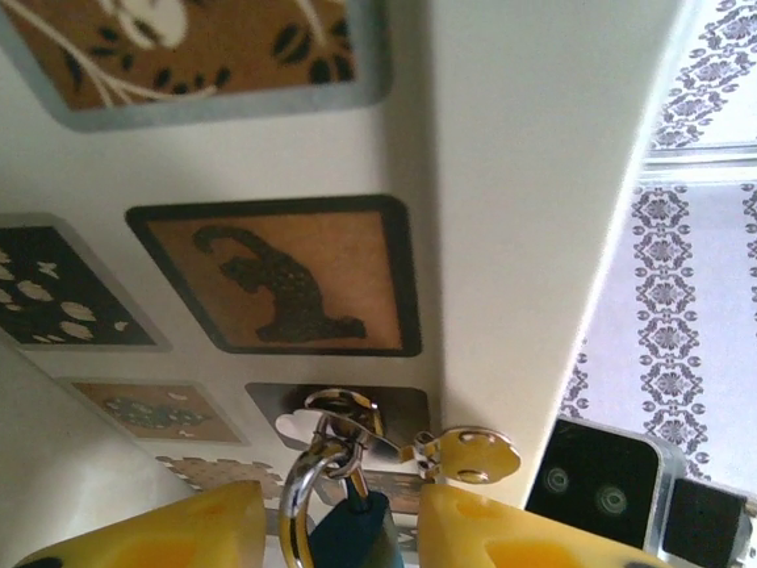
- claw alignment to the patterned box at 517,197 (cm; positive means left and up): [-1.5, +6.2]
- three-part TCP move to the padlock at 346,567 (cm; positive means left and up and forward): [-0.1, -0.4, -1.0]
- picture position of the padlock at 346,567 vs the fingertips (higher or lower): lower
